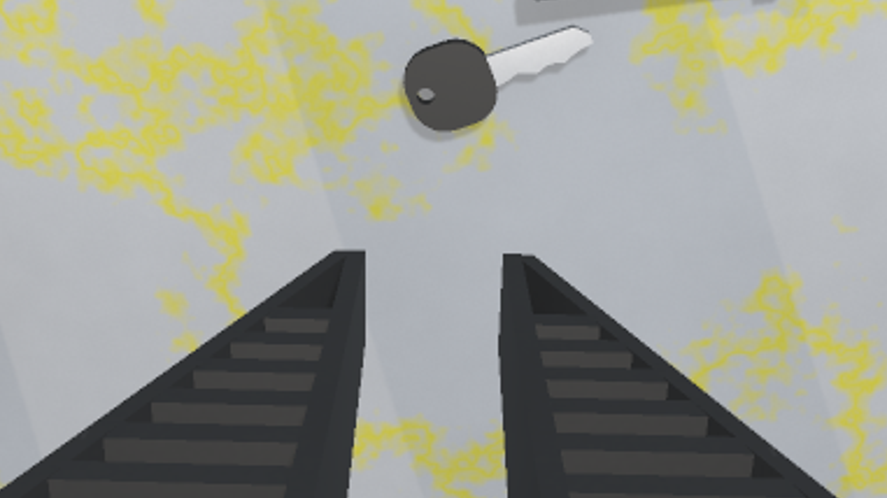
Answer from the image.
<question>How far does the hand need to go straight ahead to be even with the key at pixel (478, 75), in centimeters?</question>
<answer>10.9</answer>
